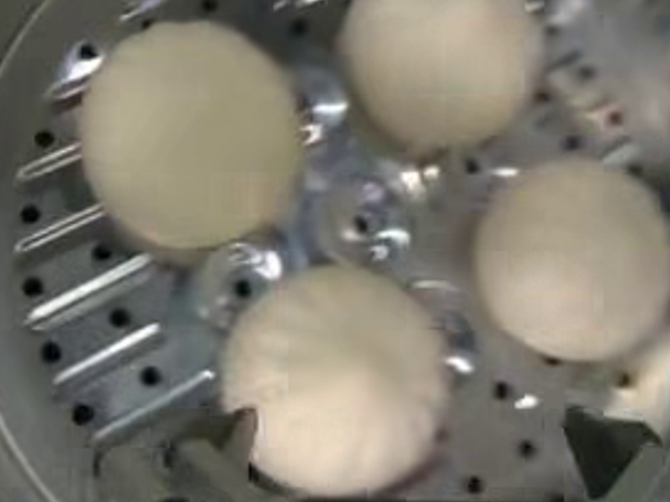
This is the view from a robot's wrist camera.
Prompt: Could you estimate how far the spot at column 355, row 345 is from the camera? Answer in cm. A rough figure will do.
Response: About 24 centimetres.

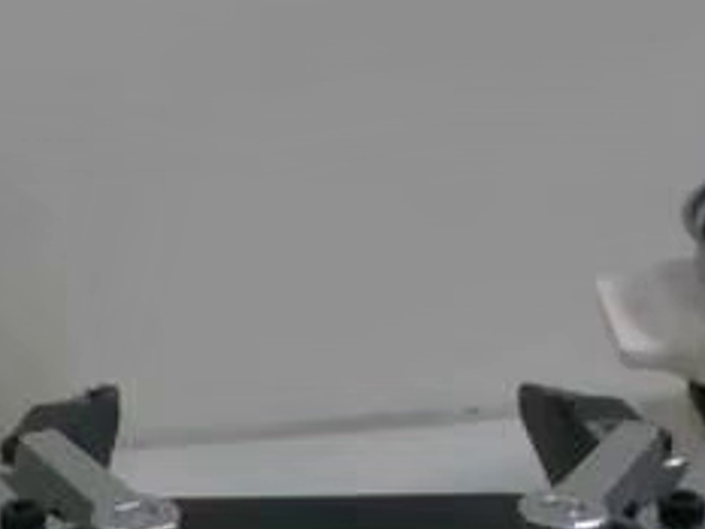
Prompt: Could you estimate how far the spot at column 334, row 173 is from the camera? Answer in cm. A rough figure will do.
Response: About 72 centimetres.

